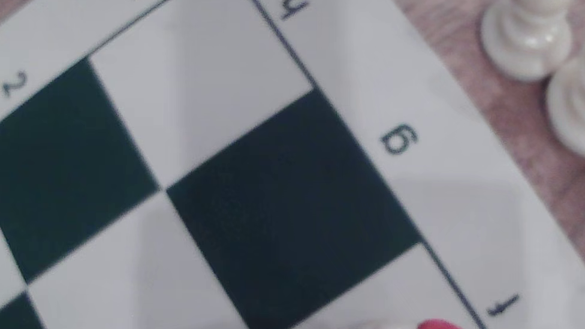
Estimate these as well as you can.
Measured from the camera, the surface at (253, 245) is 0.14 metres away.
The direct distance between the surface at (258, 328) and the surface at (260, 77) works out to 0.05 metres.
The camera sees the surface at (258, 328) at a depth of 0.14 metres.
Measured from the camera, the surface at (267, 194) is 0.15 metres away.
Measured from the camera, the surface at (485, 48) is 0.15 metres away.
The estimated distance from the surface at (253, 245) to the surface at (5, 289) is 0.06 metres.
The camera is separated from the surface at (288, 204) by 0.14 metres.
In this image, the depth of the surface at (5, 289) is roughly 0.15 metres.
